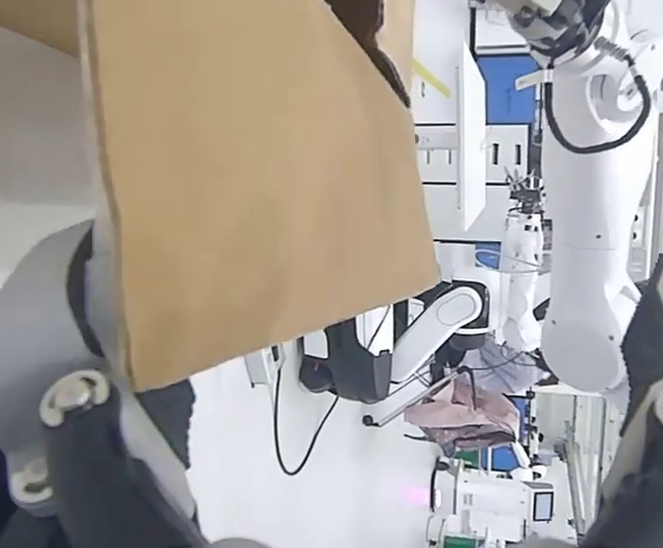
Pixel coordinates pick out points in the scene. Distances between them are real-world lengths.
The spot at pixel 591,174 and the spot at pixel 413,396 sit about 8 ft from each other.
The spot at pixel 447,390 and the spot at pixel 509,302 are 4 ft apart.
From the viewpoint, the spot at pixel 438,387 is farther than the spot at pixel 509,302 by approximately 3 ft.
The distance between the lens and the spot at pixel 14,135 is 1 ft.
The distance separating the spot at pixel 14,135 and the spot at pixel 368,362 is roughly 6 ft.
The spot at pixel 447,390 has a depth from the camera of 10 ft.
